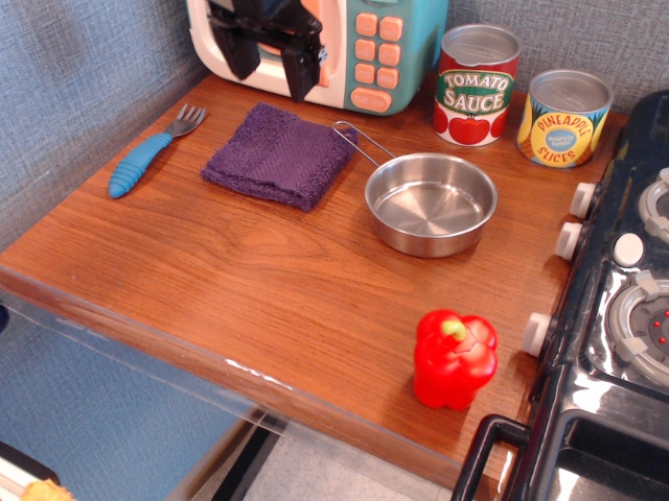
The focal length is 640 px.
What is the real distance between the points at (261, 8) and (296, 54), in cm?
3.6
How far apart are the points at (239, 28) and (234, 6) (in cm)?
2.7
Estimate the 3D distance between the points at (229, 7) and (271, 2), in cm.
3.6
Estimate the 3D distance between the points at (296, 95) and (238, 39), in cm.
6.2
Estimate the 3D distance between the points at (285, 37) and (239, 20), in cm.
4.2
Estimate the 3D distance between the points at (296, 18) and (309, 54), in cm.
2.5
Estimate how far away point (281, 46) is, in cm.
44.5
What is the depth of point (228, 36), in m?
0.461
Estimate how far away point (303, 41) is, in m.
0.427
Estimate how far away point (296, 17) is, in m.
0.425
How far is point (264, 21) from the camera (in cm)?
42.6
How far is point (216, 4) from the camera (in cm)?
46.1
